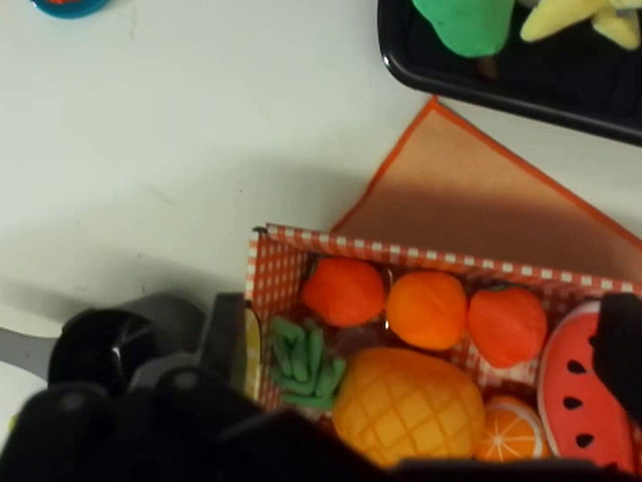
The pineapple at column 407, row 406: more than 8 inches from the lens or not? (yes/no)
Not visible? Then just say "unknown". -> Yes
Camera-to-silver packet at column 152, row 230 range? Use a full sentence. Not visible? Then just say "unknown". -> unknown
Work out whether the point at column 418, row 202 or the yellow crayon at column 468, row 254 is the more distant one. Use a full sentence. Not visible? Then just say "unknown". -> unknown
